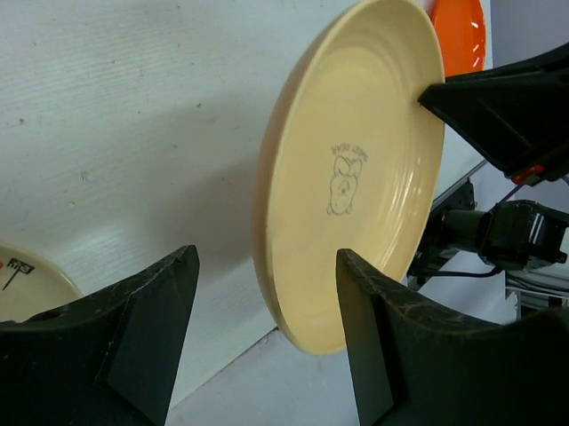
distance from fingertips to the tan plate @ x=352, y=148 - 0.10m.
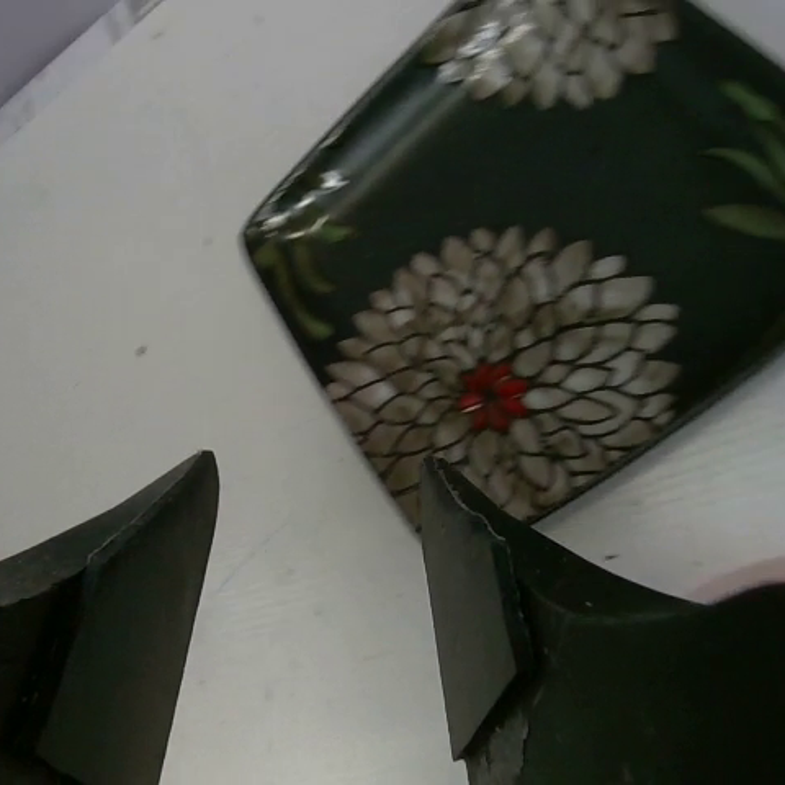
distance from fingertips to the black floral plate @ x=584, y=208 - 0.16m.
